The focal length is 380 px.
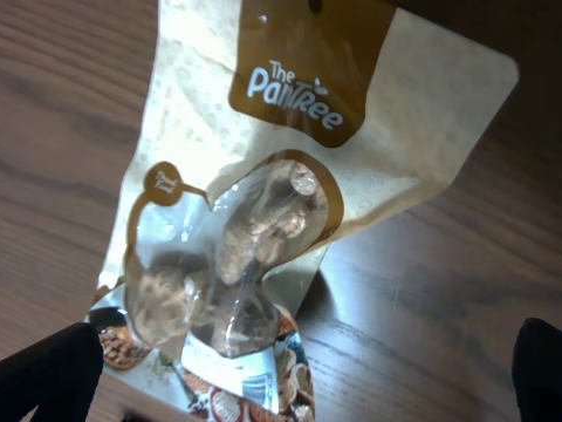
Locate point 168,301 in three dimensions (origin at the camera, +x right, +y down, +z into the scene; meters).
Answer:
(-0.059, 0.047, 0.197)

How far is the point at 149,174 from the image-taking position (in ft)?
0.684

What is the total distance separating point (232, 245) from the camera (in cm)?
17.3

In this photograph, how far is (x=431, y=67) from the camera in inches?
5.56

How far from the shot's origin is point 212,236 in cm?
19.0

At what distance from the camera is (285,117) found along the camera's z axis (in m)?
0.176

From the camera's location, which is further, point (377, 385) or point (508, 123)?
point (377, 385)

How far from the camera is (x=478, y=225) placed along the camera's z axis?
0.185 m

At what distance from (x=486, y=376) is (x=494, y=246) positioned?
7.6 centimetres

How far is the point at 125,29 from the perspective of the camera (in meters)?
0.194

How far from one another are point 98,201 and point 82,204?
12 millimetres

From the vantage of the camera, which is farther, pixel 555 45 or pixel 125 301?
pixel 125 301

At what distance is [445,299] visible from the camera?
199 millimetres

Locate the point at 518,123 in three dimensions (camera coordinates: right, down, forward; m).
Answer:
(0.106, -0.039, 0.170)

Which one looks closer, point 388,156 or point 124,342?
point 388,156

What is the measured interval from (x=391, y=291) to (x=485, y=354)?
2.39 inches

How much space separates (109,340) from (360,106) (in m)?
0.186

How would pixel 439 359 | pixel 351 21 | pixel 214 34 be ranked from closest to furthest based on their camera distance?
pixel 351 21 < pixel 214 34 < pixel 439 359

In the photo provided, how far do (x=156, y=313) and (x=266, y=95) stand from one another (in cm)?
12.5

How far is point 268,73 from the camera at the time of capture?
0.177 m

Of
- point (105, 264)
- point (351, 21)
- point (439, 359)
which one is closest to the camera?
point (351, 21)

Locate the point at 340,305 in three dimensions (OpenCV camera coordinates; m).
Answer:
(0.033, 0.052, 0.211)

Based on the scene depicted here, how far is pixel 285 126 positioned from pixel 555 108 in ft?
0.390
